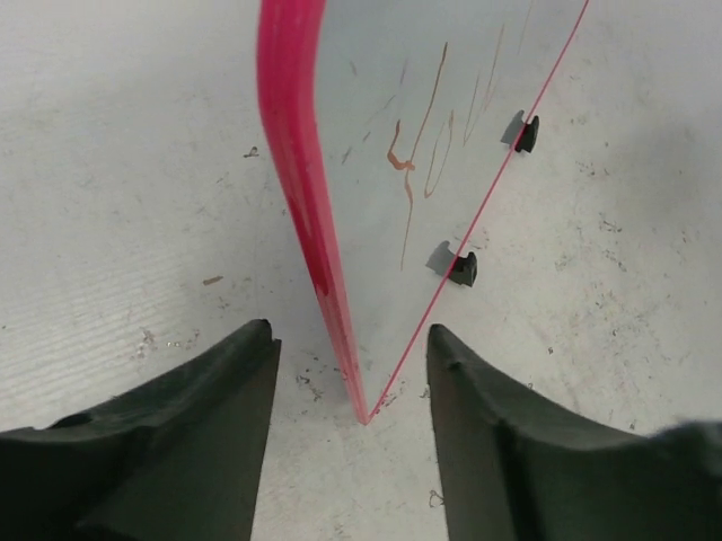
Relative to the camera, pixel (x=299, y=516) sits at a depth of 30.2 centimetres.
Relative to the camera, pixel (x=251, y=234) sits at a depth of 32.4 centimetres.
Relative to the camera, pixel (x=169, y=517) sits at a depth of 7.0 centimetres.
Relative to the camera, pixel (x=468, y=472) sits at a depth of 8.0 centimetres.
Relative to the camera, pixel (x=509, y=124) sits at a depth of 42.4 centimetres.
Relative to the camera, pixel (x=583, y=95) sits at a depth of 47.4 centimetres.
